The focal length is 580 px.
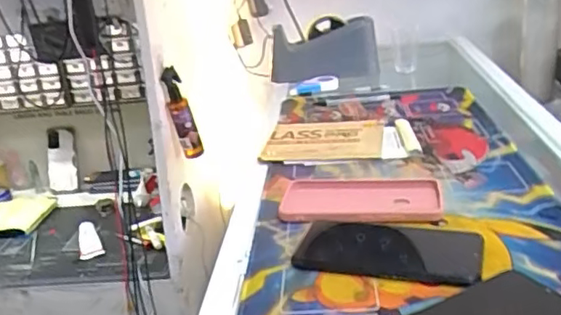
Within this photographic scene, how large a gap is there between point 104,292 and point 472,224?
2.326ft

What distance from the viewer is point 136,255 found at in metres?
1.060

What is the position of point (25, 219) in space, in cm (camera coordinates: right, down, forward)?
(-56.9, 13.9, 129.7)

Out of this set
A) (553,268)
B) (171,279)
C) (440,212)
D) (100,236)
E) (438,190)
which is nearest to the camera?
(553,268)

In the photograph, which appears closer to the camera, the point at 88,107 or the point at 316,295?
the point at 316,295

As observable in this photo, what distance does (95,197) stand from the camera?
1.327 m

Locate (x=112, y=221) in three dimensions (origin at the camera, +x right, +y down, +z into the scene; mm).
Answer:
(-353, 136, 1224)

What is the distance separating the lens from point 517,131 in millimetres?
1117

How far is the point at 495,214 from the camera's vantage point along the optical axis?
1.806ft

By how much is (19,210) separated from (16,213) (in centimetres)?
1.3

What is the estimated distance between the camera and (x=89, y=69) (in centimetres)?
109.6

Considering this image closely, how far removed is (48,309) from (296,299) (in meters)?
0.738

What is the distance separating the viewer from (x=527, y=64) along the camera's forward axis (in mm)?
1157

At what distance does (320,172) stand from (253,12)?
2.128 feet

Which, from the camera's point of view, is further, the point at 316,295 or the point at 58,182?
the point at 58,182

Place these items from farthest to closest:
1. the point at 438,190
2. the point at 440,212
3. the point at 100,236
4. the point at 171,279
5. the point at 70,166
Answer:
the point at 70,166, the point at 100,236, the point at 171,279, the point at 438,190, the point at 440,212

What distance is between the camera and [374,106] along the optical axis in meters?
0.873

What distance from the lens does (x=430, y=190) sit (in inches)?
23.52

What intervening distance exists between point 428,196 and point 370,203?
59mm

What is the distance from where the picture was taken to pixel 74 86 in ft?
3.780

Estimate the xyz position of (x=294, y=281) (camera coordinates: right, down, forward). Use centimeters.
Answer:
(1.2, 10.4, 48.5)

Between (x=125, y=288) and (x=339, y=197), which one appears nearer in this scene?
(x=339, y=197)

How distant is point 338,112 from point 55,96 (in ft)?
2.073
